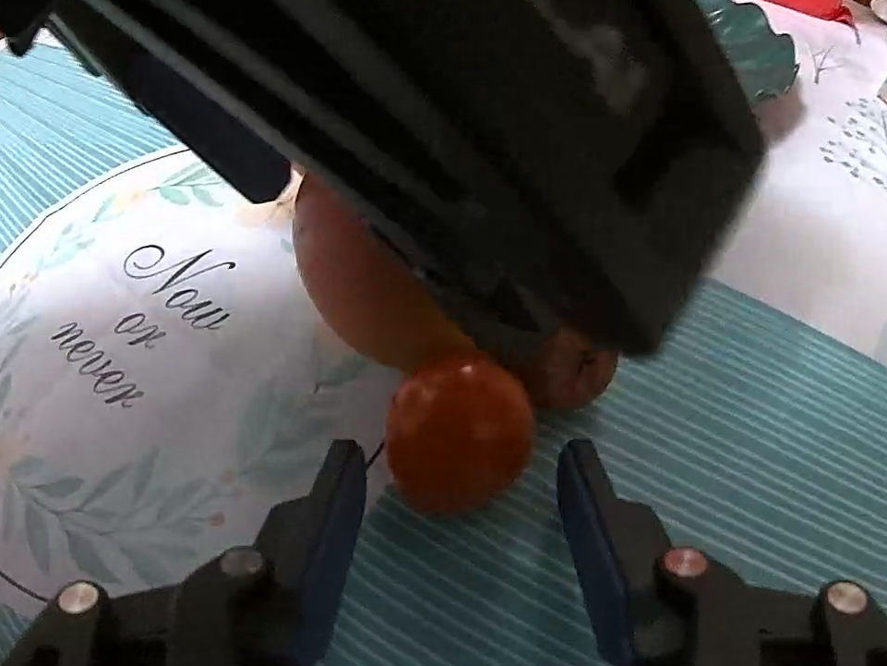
Q: Before I do anything, I need to know how wide the tomato near <461, 423> is. Roughly is fine.
A: approx. 3cm
